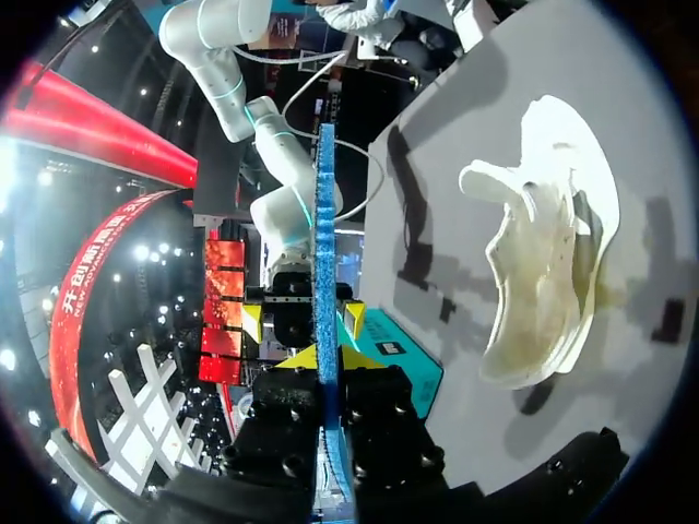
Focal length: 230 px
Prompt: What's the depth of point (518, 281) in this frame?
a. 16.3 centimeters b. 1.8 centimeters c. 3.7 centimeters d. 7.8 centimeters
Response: a.

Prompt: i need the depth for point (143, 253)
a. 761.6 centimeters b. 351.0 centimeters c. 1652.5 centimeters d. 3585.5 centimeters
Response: b.

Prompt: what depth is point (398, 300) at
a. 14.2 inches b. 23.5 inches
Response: b.

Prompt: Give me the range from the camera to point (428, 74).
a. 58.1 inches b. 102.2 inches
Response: a.

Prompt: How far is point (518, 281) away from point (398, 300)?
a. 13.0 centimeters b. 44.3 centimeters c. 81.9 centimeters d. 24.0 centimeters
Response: b.

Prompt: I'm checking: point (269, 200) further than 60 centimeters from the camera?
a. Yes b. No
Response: b.

